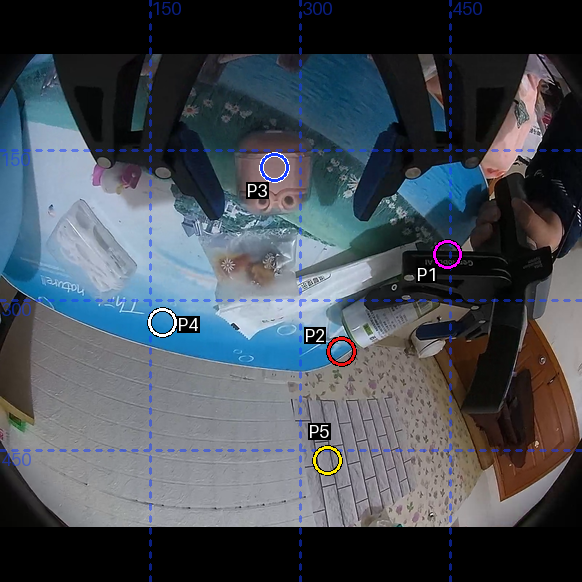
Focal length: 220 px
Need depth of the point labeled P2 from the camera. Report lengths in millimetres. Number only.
305
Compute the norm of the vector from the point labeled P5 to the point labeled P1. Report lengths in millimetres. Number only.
860
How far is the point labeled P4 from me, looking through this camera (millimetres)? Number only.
207
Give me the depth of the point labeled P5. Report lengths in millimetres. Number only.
615
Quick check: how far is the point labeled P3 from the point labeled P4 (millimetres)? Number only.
196
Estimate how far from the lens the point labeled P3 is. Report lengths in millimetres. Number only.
98
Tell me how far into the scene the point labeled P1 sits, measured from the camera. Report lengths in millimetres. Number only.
115
